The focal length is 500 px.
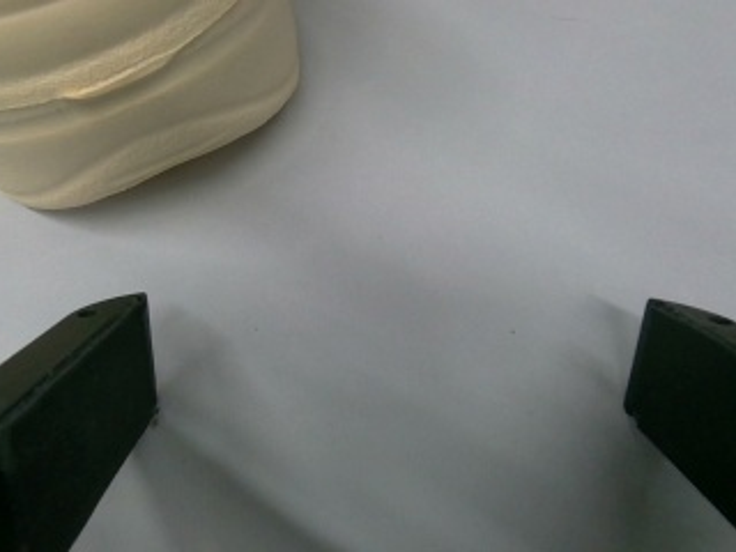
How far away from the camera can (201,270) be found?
127mm

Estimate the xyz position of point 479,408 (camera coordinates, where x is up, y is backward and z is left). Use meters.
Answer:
(-0.031, -0.118, -0.026)

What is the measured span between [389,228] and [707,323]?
2.94 inches

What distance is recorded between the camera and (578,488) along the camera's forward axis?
0.336ft

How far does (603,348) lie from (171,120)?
0.378 feet

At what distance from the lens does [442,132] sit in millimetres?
149

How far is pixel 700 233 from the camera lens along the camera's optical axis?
14.0cm

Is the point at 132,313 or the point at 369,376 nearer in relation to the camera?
the point at 132,313

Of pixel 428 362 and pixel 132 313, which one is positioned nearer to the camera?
pixel 132 313

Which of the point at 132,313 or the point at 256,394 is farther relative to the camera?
the point at 256,394

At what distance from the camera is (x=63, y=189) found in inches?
4.73

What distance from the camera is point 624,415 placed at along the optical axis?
0.100m

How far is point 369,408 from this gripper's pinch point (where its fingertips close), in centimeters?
2.3

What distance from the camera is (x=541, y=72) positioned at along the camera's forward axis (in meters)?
0.161

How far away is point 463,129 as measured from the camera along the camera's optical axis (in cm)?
15.0

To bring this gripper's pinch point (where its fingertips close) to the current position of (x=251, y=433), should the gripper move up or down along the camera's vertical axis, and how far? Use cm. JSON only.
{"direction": "down", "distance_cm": 2.7}

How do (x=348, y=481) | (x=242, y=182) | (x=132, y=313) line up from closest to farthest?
(x=132, y=313), (x=348, y=481), (x=242, y=182)

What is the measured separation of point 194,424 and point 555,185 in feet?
0.371

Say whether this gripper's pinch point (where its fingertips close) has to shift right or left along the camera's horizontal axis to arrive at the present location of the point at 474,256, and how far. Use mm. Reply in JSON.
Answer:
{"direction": "right", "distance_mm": 26}

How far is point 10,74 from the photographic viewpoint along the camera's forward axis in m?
0.094

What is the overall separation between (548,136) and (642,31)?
57 mm

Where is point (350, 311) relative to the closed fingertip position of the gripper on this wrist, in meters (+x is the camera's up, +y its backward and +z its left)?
(0.000, -0.013, 0.007)

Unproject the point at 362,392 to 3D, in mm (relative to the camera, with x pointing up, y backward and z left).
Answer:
(-27, -118, 2)

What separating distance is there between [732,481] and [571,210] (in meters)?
0.082

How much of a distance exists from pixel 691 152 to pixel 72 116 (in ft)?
0.539

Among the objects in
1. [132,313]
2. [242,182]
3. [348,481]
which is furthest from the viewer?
[242,182]

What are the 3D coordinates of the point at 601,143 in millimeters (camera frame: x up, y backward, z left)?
(39, -150, -68)
